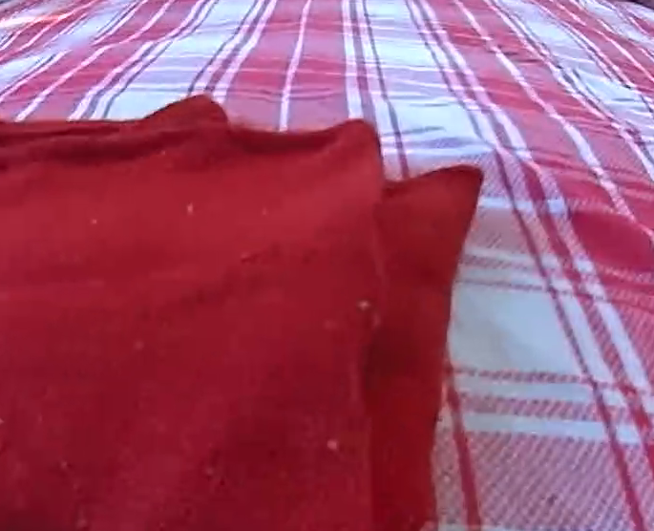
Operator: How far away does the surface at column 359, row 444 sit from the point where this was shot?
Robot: 11.3 cm
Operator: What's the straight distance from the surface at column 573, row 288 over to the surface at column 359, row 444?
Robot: 12.7 cm
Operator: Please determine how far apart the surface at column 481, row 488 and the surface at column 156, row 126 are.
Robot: 22.6 cm
